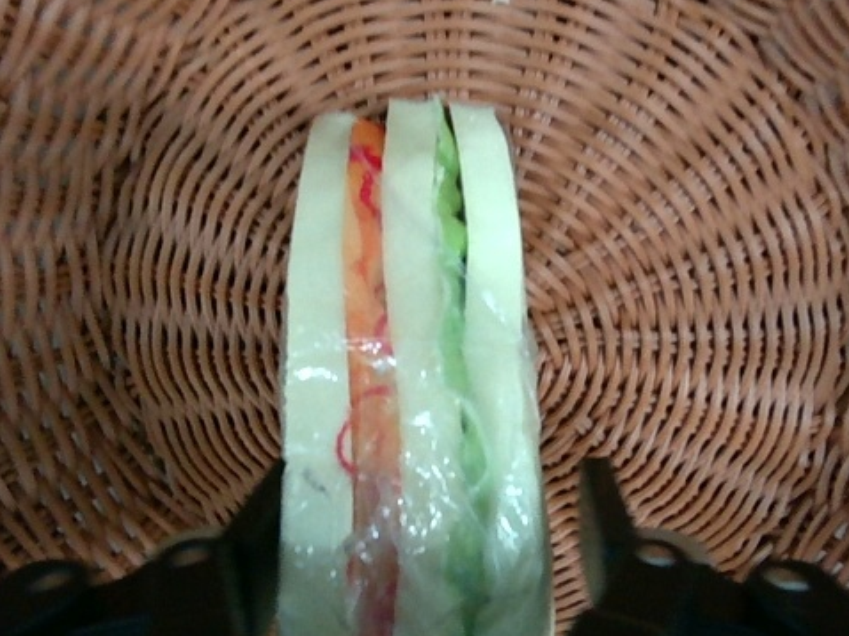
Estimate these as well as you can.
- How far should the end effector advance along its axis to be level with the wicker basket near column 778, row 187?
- About 2.9 centimetres.
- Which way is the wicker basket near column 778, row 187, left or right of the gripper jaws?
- Right, judging by the image.
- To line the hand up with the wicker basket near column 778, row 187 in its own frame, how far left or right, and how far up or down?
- Move 8.6 centimetres to the right and 6.9 centimetres up.
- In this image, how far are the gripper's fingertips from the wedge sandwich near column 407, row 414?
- Estimated at 4.1 centimetres.
